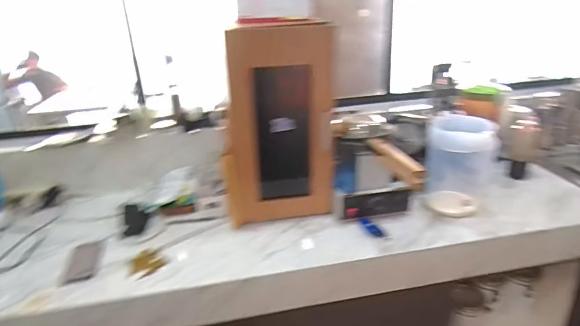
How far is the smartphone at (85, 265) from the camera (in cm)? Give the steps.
Opposite edges: (104, 241), (60, 284)
Real size parallel to the image plane ~ 16.1 cm
Size in pixels = sqrt((104 - 60)**2 + (284 - 241)**2) = 62 px
Focal length ~ 390 px
Depth = focal length * real size / size in pixels = 390 * 16.1 / 62 = 101.3 cm
